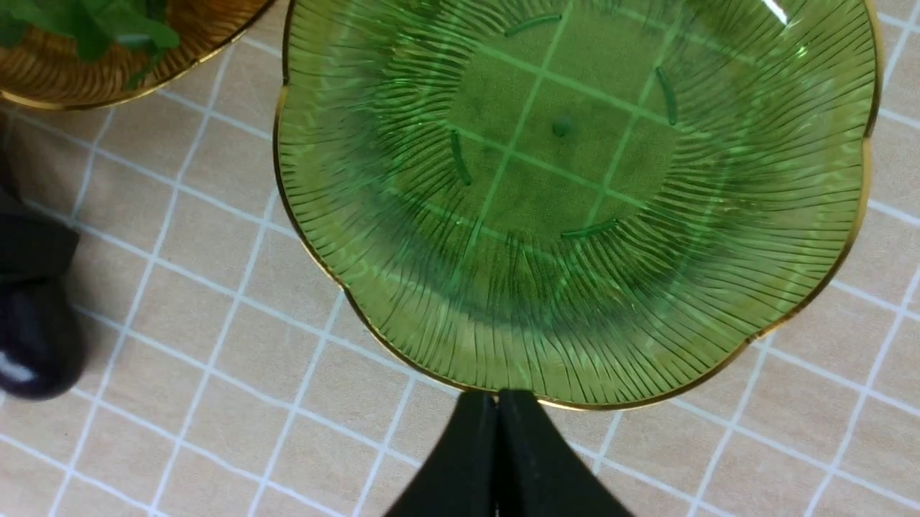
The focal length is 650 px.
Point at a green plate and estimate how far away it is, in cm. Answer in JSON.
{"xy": [575, 216], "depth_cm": 31.1}
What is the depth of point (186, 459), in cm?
33.0
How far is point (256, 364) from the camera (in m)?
0.326
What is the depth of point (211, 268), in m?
0.327
